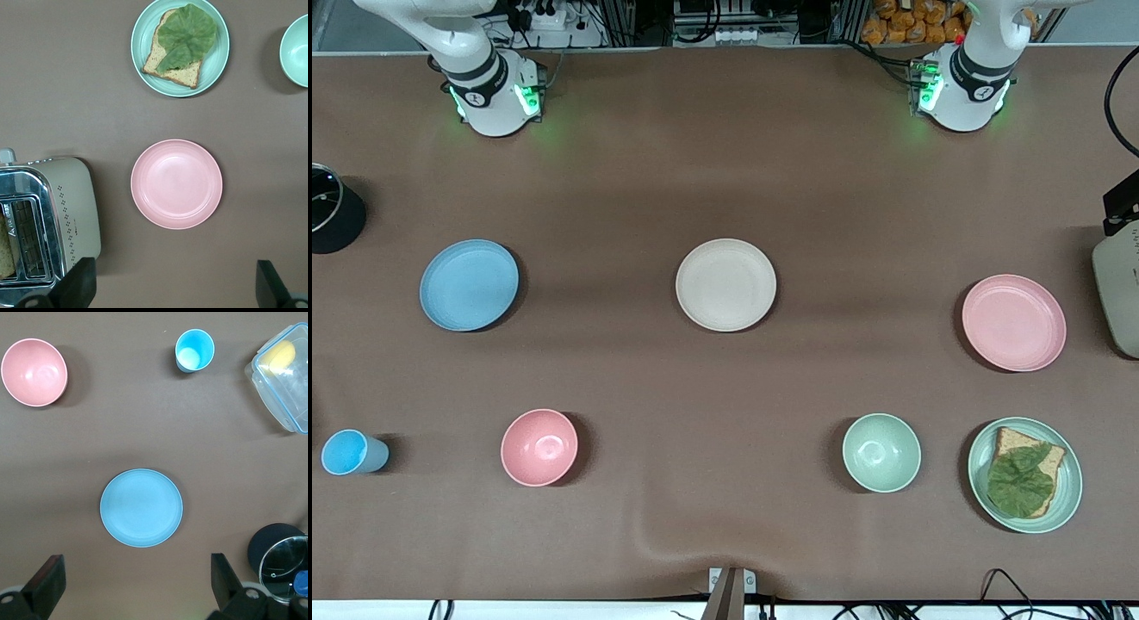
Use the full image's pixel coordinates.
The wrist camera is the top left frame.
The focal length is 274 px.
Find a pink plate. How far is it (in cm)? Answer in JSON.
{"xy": [176, 183], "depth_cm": 60.6}
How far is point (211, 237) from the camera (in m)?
0.62
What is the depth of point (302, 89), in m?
0.56
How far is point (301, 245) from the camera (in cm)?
61.1
